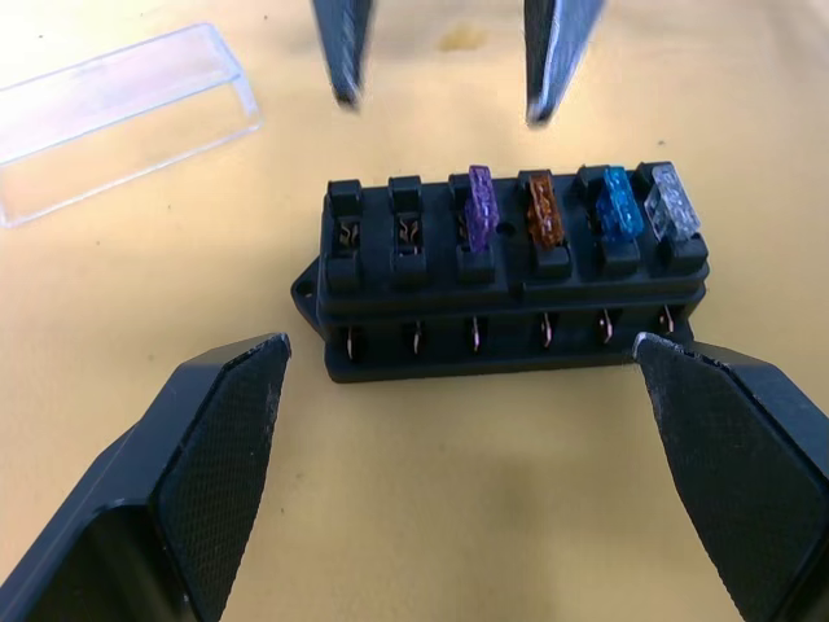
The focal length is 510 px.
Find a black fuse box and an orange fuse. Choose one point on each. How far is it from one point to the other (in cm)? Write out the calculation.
Black fuse box: pixel (398, 297), depth ≈ 11.5 cm
Orange fuse: pixel (542, 214), depth ≈ 11.8 cm
Gap in the image plane ≈ 3.8 cm
Depth gap = 11.8 - 11.5 = 0.3 cm
Distance = √(gap in the image plane² + depth gap²) = √(3.8² + 0.3²) = 3.8 cm
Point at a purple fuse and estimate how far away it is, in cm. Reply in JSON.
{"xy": [482, 207], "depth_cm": 11.6}
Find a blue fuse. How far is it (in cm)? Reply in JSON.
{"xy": [617, 210], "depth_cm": 11.5}
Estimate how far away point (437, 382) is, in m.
0.134
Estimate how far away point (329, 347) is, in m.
0.128
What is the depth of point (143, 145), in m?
0.181
